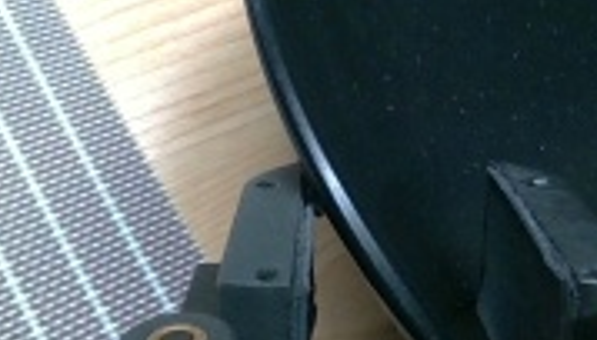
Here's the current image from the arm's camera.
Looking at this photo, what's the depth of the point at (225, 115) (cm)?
18.5 cm

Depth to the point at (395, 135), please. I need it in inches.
5.6 in

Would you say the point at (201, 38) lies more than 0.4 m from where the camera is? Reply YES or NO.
NO

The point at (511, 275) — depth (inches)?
3.6 in

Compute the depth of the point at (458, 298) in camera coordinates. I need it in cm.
11.7 cm

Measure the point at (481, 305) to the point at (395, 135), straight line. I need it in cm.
4.3 cm

